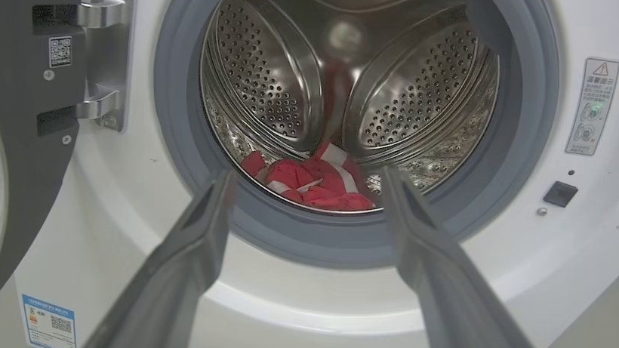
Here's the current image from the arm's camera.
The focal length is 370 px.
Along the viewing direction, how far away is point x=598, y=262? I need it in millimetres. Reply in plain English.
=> The estimated depth of point x=598, y=262 from the camera is 352 mm.
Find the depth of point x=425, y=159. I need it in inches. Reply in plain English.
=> Point x=425, y=159 is at a depth of 27.7 in.
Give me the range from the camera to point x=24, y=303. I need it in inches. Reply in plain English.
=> The distance between the lens and point x=24, y=303 is 18.8 in.
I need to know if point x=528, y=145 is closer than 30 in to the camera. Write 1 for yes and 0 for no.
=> 1
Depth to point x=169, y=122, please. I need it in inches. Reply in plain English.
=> The estimated depth of point x=169, y=122 from the camera is 13.5 in.
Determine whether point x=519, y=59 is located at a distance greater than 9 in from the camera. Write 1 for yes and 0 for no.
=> 1
